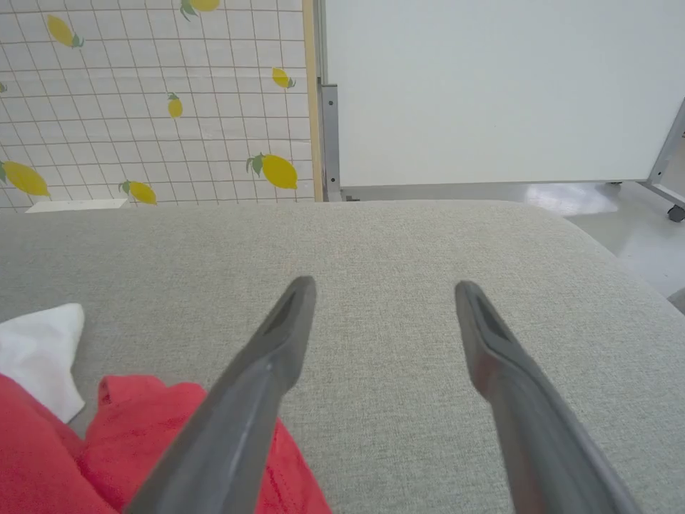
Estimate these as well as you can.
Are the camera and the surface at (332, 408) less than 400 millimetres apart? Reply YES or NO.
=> YES.
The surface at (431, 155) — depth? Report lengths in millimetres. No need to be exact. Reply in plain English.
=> About 1096 millimetres from the camera.
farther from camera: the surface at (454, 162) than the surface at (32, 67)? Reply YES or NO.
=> YES.
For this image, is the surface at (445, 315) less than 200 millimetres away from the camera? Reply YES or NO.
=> NO.
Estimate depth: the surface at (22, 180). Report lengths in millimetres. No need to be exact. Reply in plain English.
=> It's about 866 millimetres away.
